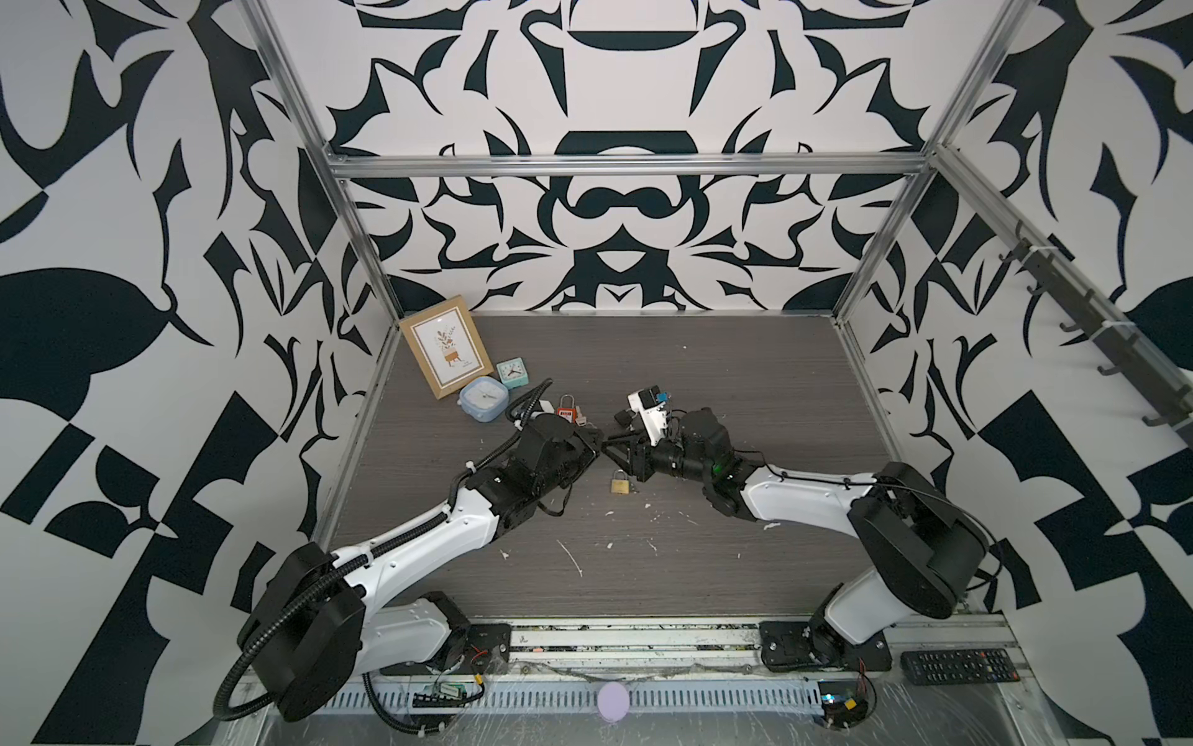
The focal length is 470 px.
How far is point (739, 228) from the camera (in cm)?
110.4
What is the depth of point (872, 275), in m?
1.159
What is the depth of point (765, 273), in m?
1.196
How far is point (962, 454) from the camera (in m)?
0.885
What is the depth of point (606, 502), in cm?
91.9
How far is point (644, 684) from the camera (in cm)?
72.8
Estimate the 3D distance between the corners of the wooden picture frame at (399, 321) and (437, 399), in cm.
19.0
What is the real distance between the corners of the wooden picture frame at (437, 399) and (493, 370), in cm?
13.8
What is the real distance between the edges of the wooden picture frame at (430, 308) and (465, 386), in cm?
19.1
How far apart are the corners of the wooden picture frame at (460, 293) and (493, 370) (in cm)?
19.0
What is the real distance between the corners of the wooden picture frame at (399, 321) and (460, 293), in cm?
13.9
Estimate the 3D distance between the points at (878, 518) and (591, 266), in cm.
86.2
